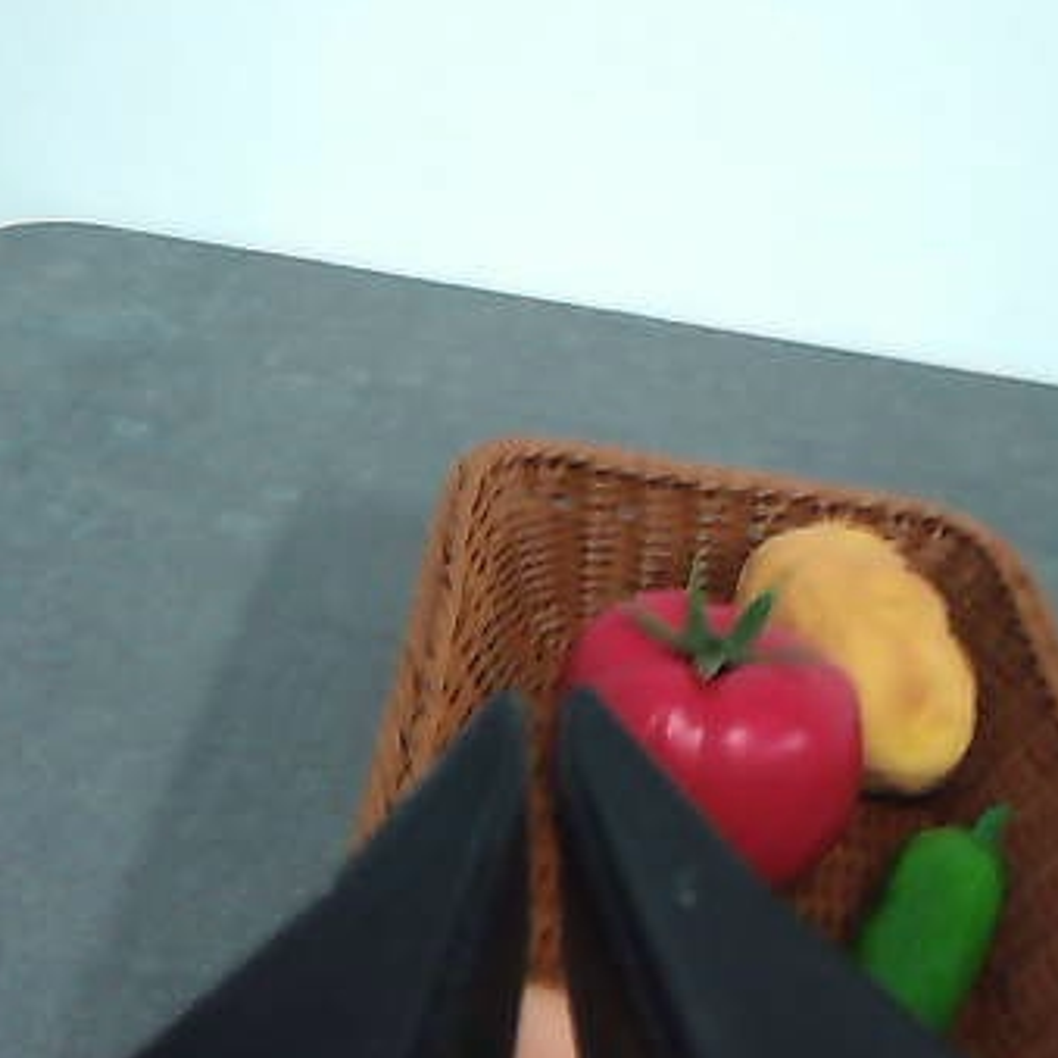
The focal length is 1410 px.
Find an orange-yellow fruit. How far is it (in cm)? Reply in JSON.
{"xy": [875, 644], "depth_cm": 41.8}
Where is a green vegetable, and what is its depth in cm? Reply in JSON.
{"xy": [937, 915], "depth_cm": 35.5}
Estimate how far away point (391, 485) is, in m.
0.590
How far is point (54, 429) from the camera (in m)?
0.587
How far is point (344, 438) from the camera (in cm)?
62.1
